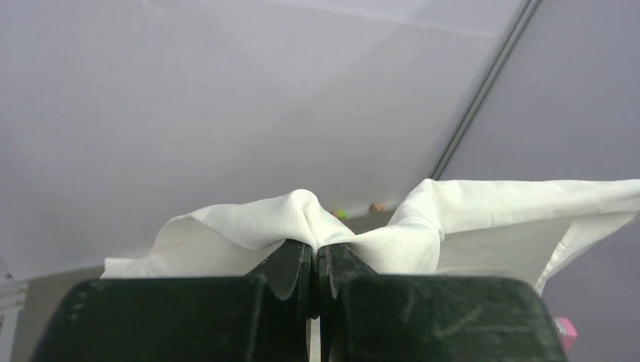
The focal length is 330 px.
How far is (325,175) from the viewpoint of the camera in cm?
91.0

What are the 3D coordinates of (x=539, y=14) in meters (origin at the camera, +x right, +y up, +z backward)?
(0.540, 0.412, -0.794)

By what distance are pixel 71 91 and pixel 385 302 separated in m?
0.650

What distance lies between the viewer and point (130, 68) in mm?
531

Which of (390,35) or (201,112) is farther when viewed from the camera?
(390,35)

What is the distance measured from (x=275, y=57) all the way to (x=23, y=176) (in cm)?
49.8

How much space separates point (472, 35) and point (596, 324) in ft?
2.489

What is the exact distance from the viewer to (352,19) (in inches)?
25.40

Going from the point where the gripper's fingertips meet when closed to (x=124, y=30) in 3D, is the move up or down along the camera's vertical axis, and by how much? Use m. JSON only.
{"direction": "up", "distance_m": 0.250}

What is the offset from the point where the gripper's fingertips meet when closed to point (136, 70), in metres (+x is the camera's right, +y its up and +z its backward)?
(-0.301, 0.203, -0.388)

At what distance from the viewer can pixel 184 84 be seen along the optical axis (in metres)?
0.586

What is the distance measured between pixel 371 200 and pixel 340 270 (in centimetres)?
101.7

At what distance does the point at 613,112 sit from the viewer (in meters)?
0.695

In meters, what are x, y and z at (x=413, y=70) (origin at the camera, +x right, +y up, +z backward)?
(0.232, 0.275, -0.803)

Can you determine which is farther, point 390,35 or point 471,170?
point 471,170

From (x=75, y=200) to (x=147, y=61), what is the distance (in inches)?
12.83

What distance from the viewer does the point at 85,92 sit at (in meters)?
0.526

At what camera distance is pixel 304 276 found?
0.277 feet

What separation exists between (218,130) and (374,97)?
382mm

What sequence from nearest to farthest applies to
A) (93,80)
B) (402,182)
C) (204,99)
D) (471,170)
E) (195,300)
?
1. (195,300)
2. (93,80)
3. (204,99)
4. (471,170)
5. (402,182)

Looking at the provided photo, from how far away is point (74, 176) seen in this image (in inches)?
23.87

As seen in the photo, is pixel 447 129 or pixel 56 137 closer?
pixel 56 137

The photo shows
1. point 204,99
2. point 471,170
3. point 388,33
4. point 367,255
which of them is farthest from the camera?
point 471,170

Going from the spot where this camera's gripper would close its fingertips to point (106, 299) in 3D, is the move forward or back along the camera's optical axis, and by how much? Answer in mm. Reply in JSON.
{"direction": "back", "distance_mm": 117}

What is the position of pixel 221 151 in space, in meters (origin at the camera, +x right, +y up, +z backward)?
(-0.216, 0.065, -0.714)

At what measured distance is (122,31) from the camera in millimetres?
495

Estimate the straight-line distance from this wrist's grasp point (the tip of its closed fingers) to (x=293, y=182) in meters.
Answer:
0.728
